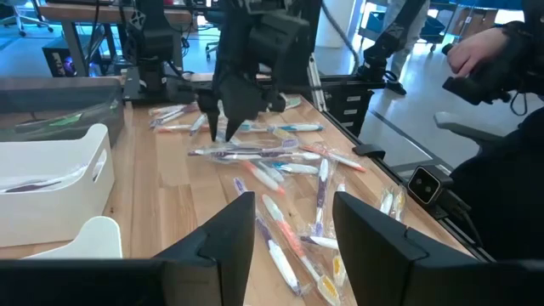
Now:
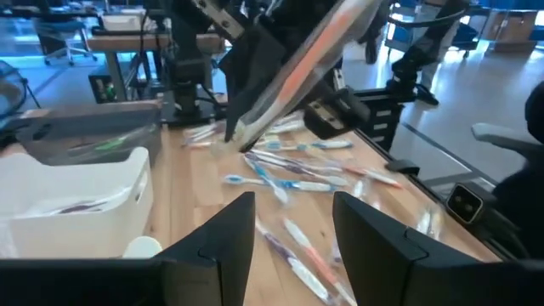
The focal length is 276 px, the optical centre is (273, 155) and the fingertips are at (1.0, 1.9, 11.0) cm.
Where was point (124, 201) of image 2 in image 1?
[78, 181]
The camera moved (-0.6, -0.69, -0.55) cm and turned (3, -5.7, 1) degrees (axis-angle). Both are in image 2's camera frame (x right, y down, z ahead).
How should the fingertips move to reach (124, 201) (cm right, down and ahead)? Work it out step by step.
Match in image 1: (78, 181)
Lens distortion: small
With the camera's turn undone = (78, 181) rotated by (-3, 5.7, -1) degrees = (116, 197)
Parallax in x = 116 - 124 = -8 px, too small to triangulate
Estimated depth ≈ 30.6 cm
Right of the camera ≈ -16.7 cm
Down from the camera ≈ 5.2 cm
Offset = (right, down, depth) - fingertips = (-16.7, 5.2, 30.6) - (1.0, 1.9, 11.0) = (-17.7, 3.3, 19.6) cm
Between the fingers? no
